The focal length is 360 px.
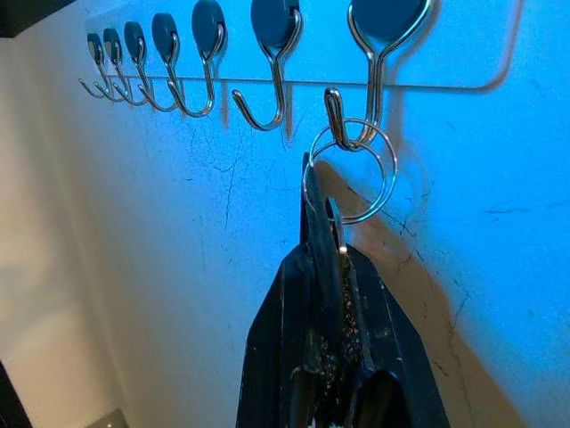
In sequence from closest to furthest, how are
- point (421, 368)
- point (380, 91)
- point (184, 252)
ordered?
point (421, 368)
point (380, 91)
point (184, 252)

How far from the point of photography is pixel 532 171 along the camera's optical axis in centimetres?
7.4

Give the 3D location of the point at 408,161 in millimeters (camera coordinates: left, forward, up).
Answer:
(-32, 93, 12)

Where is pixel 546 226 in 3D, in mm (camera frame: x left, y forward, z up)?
(-55, 75, -4)

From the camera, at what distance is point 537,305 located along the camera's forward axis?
0.266ft

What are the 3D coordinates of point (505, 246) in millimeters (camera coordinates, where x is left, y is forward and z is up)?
(-51, 83, -8)

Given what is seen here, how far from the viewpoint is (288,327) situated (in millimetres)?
72

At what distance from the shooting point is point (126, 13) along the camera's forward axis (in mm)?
204

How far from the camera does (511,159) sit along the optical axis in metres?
0.076

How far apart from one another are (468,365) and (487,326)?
0.014 metres

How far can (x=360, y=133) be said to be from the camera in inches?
3.78

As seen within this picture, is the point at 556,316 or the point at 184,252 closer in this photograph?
the point at 556,316

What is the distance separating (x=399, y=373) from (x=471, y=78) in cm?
6.1

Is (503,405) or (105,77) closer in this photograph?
(503,405)

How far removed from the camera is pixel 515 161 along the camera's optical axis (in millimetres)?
76

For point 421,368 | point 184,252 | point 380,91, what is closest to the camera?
point 421,368

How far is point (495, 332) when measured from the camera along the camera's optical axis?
0.090 metres

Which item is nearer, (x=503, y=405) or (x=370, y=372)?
(x=370, y=372)

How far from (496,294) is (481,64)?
2.11 inches

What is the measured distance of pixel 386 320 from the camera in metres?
0.069

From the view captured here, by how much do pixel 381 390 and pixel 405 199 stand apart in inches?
2.03

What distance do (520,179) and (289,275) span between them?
0.177ft

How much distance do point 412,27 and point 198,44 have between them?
0.107 meters
